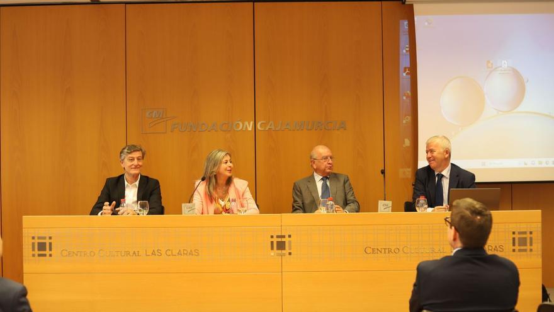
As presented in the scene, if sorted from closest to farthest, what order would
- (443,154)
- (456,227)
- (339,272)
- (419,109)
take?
(456,227) < (339,272) < (443,154) < (419,109)

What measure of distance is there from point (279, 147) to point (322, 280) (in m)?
2.14

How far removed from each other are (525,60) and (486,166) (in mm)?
1082

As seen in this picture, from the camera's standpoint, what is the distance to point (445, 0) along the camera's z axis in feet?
17.3

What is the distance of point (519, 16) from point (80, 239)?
441 cm

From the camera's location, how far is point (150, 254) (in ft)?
11.8

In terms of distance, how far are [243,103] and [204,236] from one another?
2135 mm

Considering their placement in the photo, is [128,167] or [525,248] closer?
[525,248]

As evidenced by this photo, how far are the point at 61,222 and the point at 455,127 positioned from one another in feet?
11.9

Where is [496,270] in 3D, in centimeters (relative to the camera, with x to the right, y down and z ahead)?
(86, 45, 211)

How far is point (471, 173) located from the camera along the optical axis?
4.81 metres

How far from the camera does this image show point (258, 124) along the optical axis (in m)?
5.47

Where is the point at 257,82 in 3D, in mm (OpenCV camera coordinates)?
(-194, -744, 5469)

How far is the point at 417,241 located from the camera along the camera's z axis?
359 centimetres

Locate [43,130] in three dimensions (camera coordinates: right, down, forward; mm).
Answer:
(-2372, -255, 5492)

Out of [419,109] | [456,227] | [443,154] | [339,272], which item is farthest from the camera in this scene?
[419,109]

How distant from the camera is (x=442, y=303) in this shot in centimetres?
212

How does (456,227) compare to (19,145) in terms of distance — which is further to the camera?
(19,145)

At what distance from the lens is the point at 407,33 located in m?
5.43

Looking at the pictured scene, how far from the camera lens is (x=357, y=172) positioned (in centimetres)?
547

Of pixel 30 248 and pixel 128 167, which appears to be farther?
pixel 128 167

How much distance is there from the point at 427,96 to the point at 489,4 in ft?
3.51

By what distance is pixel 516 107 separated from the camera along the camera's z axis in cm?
519
